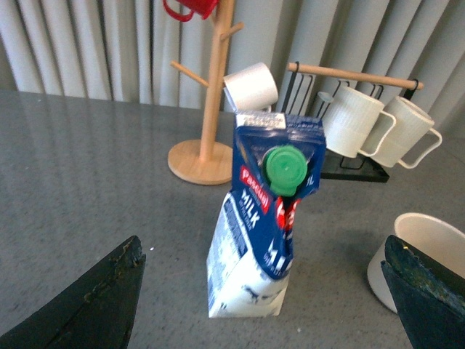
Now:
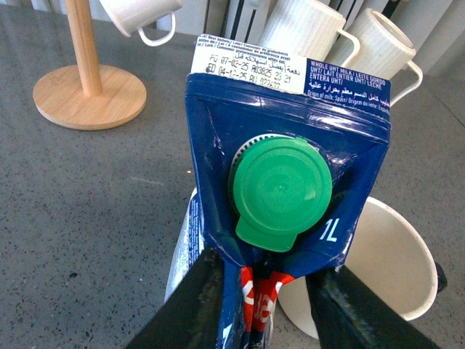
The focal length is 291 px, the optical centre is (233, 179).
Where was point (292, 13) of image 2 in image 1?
[350, 102]
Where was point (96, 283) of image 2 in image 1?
hidden
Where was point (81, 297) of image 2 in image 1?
hidden
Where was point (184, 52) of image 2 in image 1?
hidden
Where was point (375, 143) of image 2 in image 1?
moved
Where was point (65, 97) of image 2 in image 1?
[189, 162]
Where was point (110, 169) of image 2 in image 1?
hidden
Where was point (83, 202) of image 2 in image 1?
hidden
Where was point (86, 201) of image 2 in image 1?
hidden
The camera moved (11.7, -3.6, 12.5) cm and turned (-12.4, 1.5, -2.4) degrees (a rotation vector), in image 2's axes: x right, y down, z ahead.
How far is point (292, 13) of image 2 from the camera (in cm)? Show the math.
Same point in image 1: (350, 102)
Lens distortion: small
Corrected for the turn = (350, 102) rotated by (12.4, -1.5, 2.4) degrees = (355, 36)
Shift in x = 355 - 292 = 63 px
Pixels from centre = 355 - 233 = 122 px
Depth = (focal length · move right - pixels from centre · move ahead) / shift = (291 · 11.7 - 122 · 12.5) / 63 = (3404.7 - 1525) / 63 = 1879.7 / 63 = 29.8 cm
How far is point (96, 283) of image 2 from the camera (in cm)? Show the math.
Same point in image 1: hidden, so can't triangulate
Depth by eye ≈ 22.4 cm
